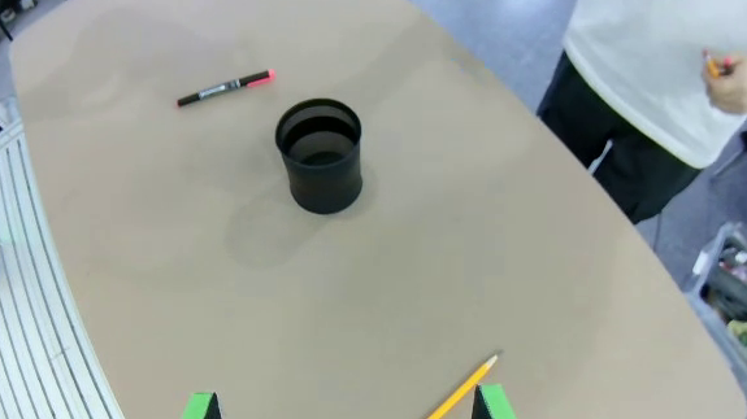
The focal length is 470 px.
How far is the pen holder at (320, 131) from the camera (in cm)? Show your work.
Physical size ≈ 12.3 cm
Edges: (317, 99), (320, 213)
Apparent size = sqrt((320 - 317)^2 + (213 - 99)^2) = 114 px
Depth = focal length * physical size / apparent size = 470 * 12.3 / 114 = 50.7 cm
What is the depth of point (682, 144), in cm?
56.6
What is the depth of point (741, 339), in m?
1.149
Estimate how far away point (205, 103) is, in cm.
58.3
